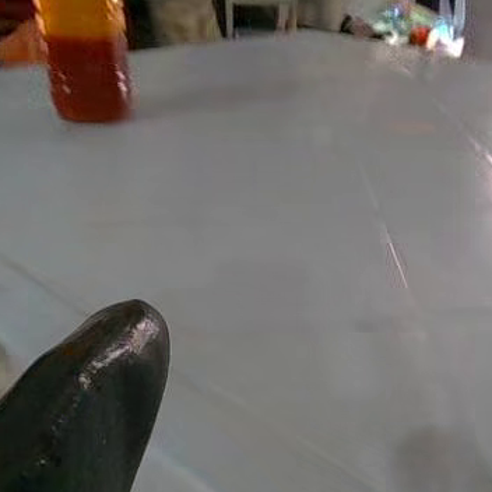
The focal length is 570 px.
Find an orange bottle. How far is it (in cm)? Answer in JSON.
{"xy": [80, 17], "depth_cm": 39.1}
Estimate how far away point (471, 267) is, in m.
0.279
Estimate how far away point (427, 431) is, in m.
0.186
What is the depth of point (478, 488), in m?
0.168
